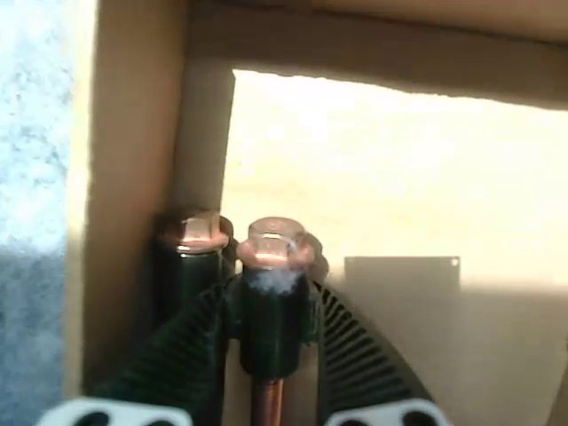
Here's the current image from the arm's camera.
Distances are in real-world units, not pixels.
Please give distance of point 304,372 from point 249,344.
About 36 millimeters apart.
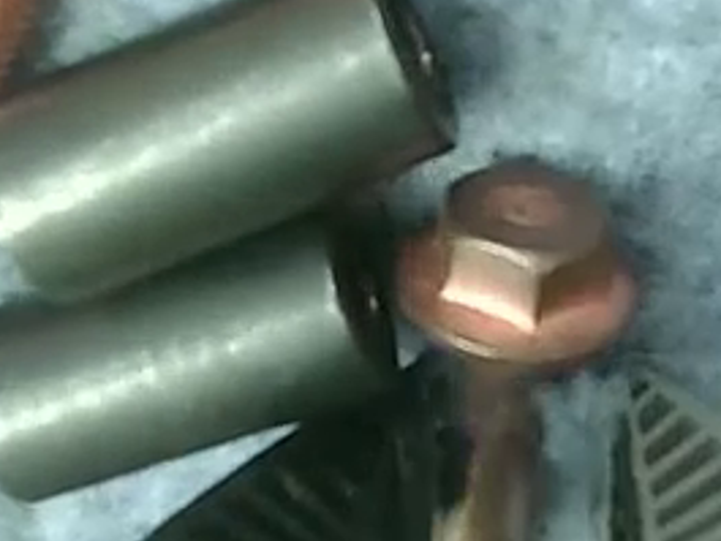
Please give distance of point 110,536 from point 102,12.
About 59 millimeters apart.
